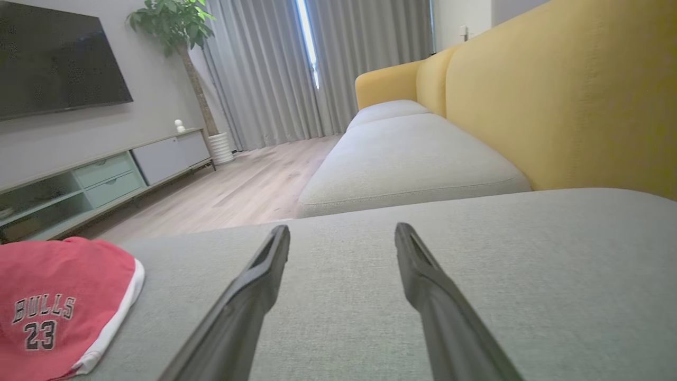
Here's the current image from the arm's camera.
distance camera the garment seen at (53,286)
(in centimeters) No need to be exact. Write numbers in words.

Twenty-nine centimetres

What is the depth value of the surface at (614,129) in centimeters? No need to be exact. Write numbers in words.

Forty-three centimetres

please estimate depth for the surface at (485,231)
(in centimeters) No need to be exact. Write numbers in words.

Thirty-two centimetres

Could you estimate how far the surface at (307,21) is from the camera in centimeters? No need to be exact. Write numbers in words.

Three hundred eleven centimetres

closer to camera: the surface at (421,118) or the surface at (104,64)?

The surface at (421,118)

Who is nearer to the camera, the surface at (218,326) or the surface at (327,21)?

The surface at (218,326)

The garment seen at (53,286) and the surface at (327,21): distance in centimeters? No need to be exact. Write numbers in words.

Three hundred sixty-six centimetres

